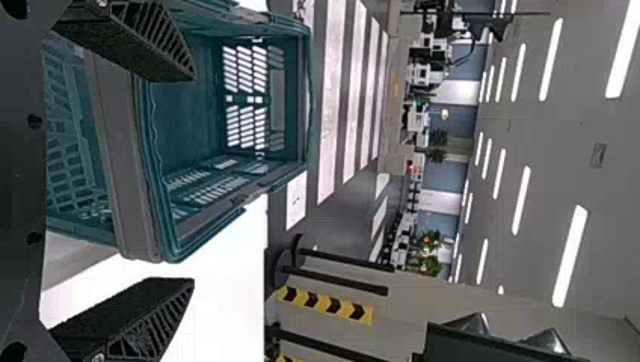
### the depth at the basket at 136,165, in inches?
Close to 8.9 inches.

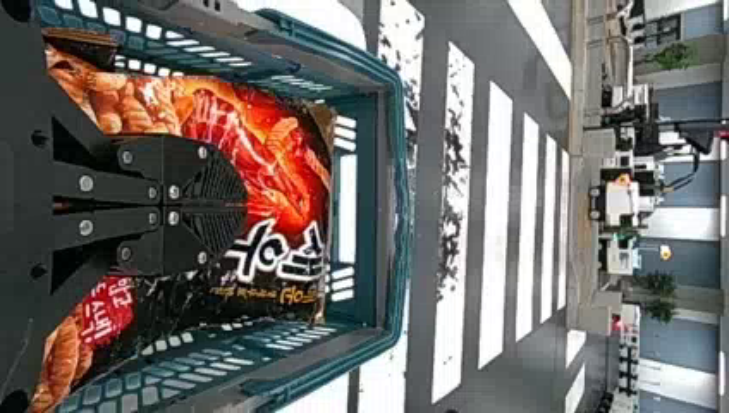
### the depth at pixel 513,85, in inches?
Close to 132.4 inches.

